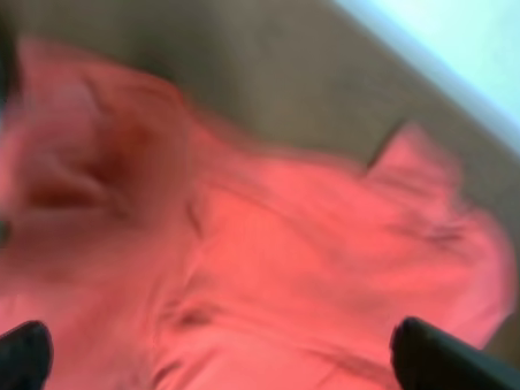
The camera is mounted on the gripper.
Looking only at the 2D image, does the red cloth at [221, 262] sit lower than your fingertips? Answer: No.
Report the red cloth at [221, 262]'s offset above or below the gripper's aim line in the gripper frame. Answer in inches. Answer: Down 5 inches.
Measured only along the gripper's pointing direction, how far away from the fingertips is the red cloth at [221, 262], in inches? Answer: Roughly 8 inches.
